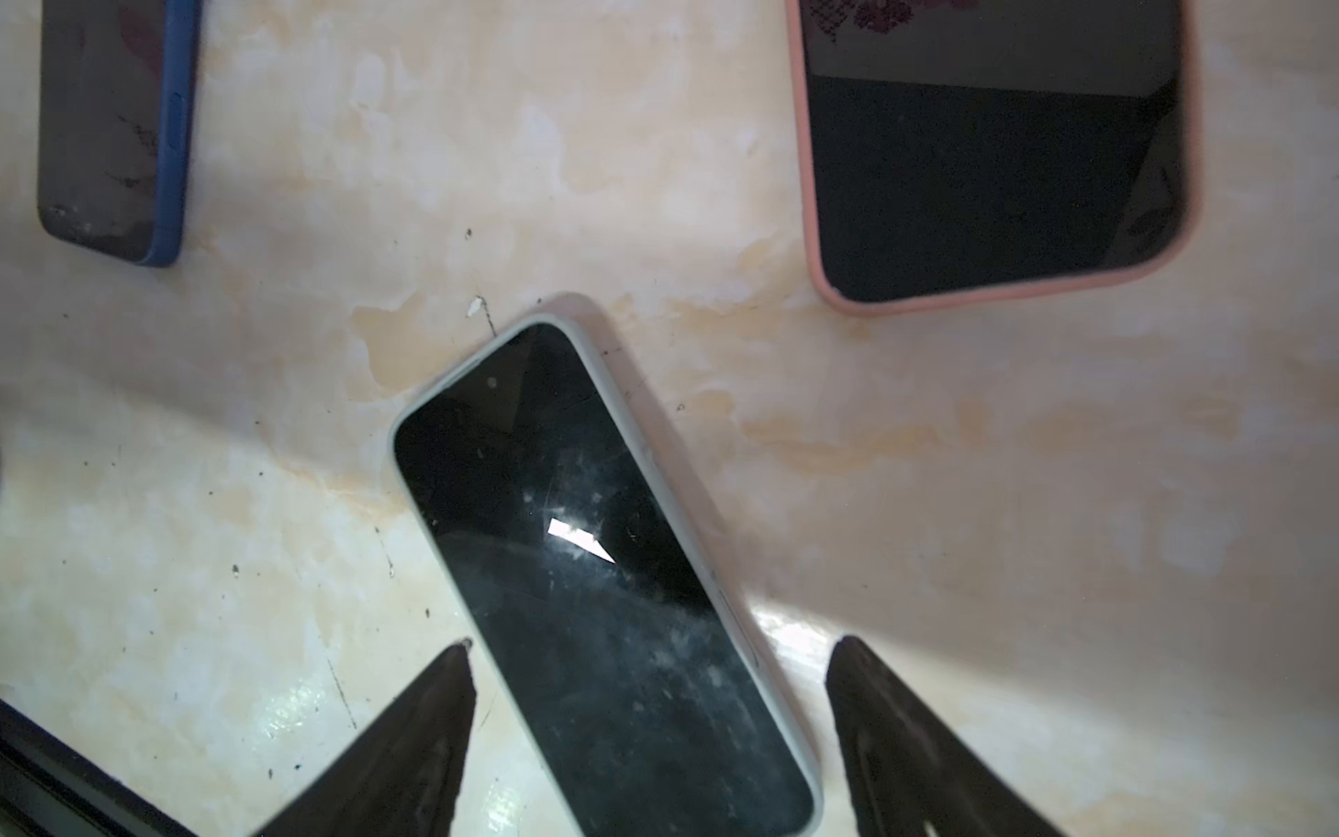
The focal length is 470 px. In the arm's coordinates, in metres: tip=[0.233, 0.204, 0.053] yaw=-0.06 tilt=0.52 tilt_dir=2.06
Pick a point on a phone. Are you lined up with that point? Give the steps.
Phone: pixel (657, 719)
Spot straight below the gripper: (680, 592)
Offset right in the image ≈ -0.008 m
Offset up in the image ≈ -0.036 m
Image right, in the arm's axes = (cos(yaw), sin(yaw)) = (cos(-0.06), sin(-0.06)) = (0.998, -0.060)
Image up, in the arm's axes = (-sin(yaw), cos(yaw)) = (0.060, 0.998)
Move = offset right × image right + offset up × image up = -0.008 × (0.998, -0.060) + (-0.036) × (0.060, 0.998) = (-0.010, -0.035) m
Target = tip + move = (0.233, 0.204) + (-0.010, -0.035) = (0.223, 0.169) m
Distance to move = √((-0.010)² + (-0.035)²) = 0.036 m
Lined up (within 0.02 m)? 0.036 ≥ 0.02, so no
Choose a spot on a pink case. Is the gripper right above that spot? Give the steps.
Pink case: pixel (1095, 280)
Spot straight below the gripper: (680, 592)
Offset right in the image ≈ 0.090 m
Offset up in the image ≈ 0.073 m
Image right, in the arm's axes = (cos(yaw), sin(yaw)) = (cos(-0.06), sin(-0.06)) = (0.998, -0.060)
Image up, in the arm's axes = (-sin(yaw), cos(yaw)) = (0.060, 0.998)
Move = offset right × image right + offset up × image up = 0.090 × (0.998, -0.060) + 0.073 × (0.060, 0.998) = (0.094, 0.067) m
Target = tip + move = (0.233, 0.204) + (0.094, 0.067) = (0.327, 0.271) m
Distance to move = √(0.094² + 0.067²) = 0.115 m
Lined up (within 0.02 m)? 0.115 ≥ 0.02, so no
